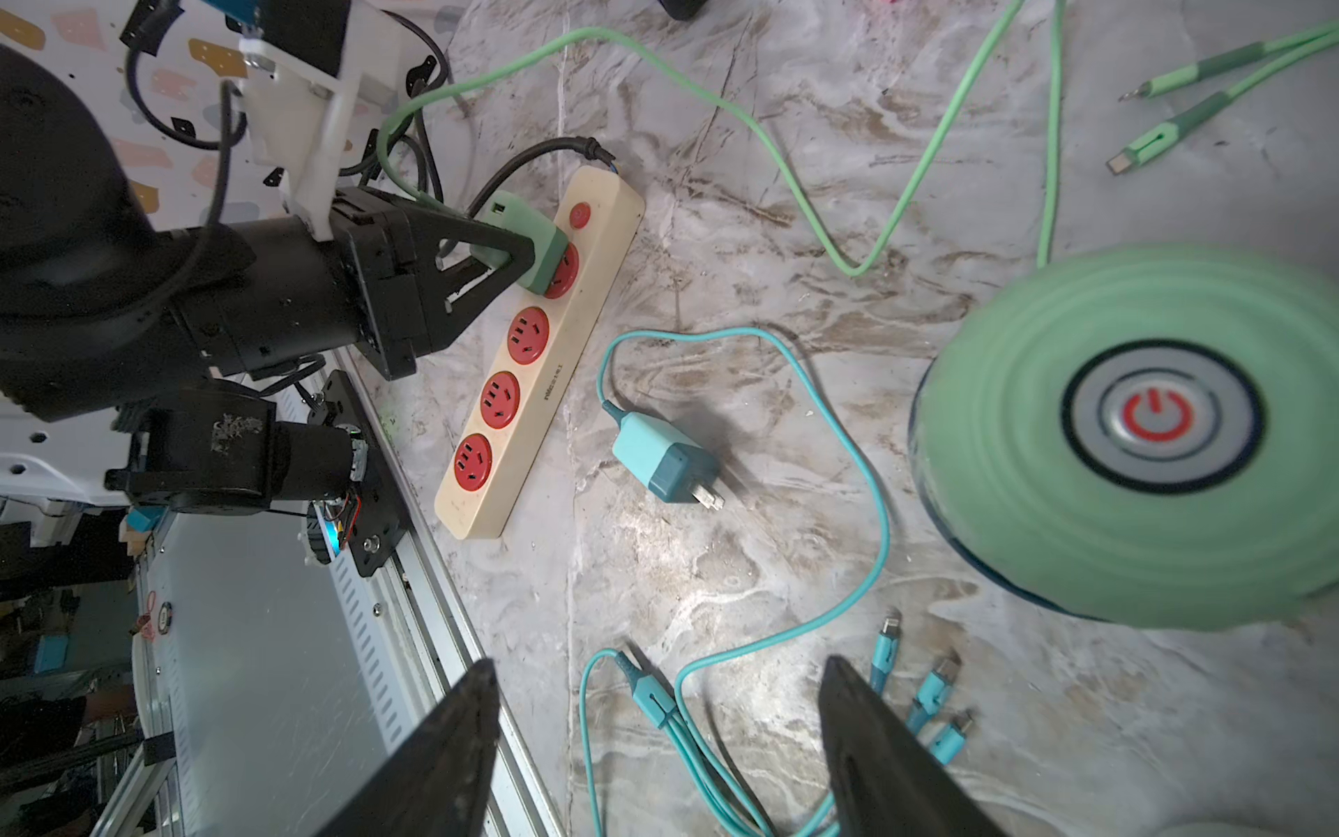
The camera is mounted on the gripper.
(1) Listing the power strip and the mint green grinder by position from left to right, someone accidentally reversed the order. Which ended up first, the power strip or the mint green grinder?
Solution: the mint green grinder
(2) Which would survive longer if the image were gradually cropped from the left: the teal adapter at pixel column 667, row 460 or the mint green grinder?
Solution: the mint green grinder
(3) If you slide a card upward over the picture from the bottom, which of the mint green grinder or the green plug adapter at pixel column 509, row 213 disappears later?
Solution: the green plug adapter
